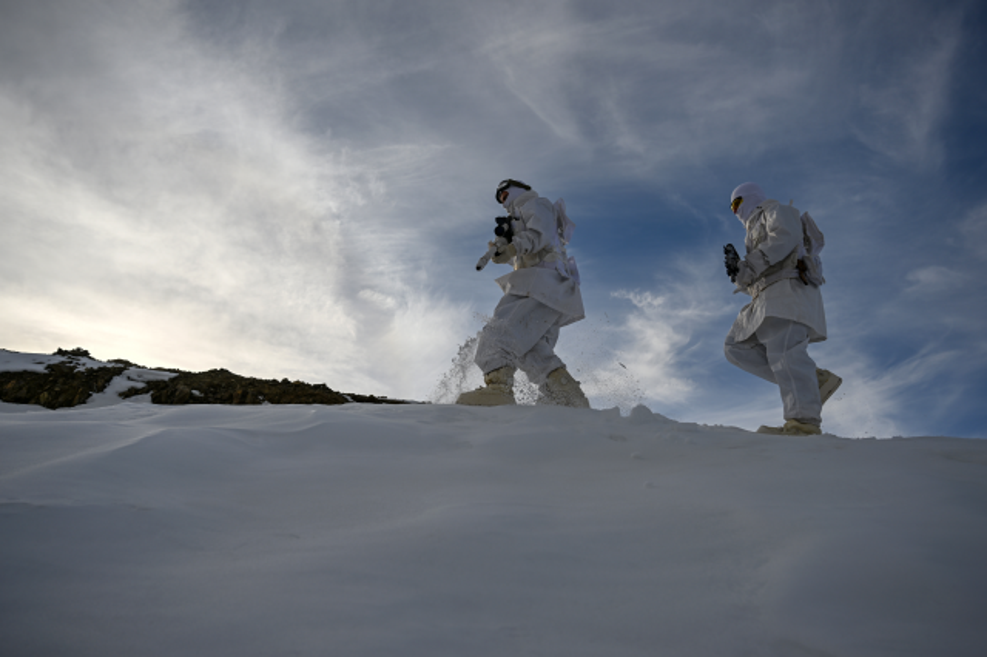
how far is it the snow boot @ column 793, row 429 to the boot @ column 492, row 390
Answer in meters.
1.89

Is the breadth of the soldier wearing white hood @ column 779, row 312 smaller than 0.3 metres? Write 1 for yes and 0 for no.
0

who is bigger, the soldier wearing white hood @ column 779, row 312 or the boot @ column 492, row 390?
soldier wearing white hood

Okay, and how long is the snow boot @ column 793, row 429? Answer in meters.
0.39

